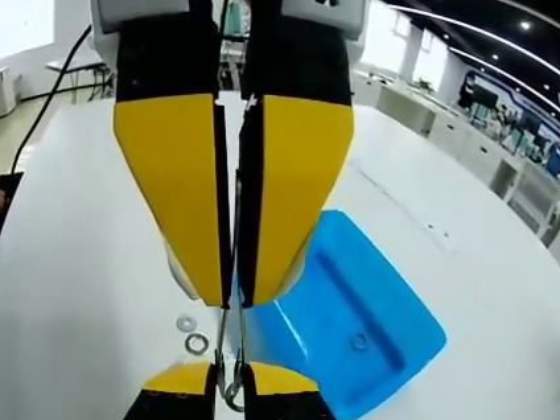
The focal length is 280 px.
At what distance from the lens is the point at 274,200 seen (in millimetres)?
60

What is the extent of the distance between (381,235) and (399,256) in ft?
0.132

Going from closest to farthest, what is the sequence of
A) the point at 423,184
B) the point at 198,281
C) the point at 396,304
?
the point at 198,281 < the point at 396,304 < the point at 423,184

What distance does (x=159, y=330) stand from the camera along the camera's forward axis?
0.615ft

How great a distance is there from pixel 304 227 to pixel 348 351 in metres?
0.194

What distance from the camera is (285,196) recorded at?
61 mm

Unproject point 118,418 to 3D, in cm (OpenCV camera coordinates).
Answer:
(-10.1, 13.6, 12.2)

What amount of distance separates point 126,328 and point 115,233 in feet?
0.383

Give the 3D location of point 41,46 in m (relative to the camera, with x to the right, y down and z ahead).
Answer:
(-3.244, -2.563, 2.412)

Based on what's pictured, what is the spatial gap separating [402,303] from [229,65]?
233.2cm

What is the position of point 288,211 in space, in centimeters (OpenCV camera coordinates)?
(0.2, 0.0, 6.1)

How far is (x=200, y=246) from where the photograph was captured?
5.8 centimetres

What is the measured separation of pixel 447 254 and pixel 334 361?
0.278 metres

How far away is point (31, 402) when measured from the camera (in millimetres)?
100

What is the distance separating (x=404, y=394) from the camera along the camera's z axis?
0.186 m

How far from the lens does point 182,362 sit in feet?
0.565

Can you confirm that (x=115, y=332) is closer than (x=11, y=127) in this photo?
Yes

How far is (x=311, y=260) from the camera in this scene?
28.9 centimetres

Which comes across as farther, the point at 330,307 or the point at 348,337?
the point at 330,307

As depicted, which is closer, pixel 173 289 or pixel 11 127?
pixel 173 289

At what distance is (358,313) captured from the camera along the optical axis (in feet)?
0.805

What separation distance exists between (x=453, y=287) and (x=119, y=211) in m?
0.433

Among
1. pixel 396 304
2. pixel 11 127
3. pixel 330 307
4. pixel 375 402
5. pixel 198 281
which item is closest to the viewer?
pixel 198 281
